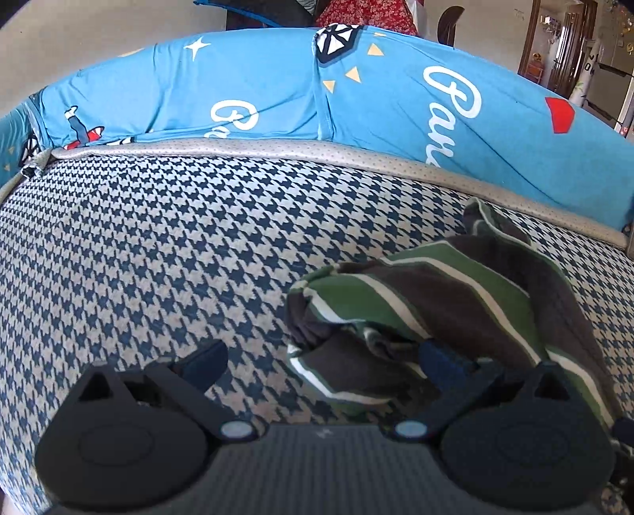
Which is nearer to the camera, would you say: the surface at [185, 350] or the long blue printed bolster seen at [356, 99]?
Answer:
That's the surface at [185, 350].
Taking 64 cm as the threshold, is the houndstooth mattress seen at [158, 246] beyond it from the camera? (Y/N)
Answer:
N
How far from the camera would you say the surface at [264, 212] is? Roughly is fine.
Answer:
29 cm.
Distance of the long blue printed bolster seen at [356, 99] relative to the houndstooth mattress seen at [158, 246]? Roughly is fine.
Answer:
Estimated: 29 cm.
camera to the surface at [340, 75] distance pls
Roughly is fine.
Answer:
Approximately 31 cm.
Guess how far the surface at [88, 231] is from the lens. Roughly is fine.
Answer:
Estimated at 27 cm.
Compare the surface at [352, 309] with the surface at [326, 172]: which one is closer to the camera?
Answer:
Looks like the surface at [352, 309].
What's the distance from my viewpoint to the surface at [201, 197]? Roughly is fine.
Answer:
The depth is 31 cm.
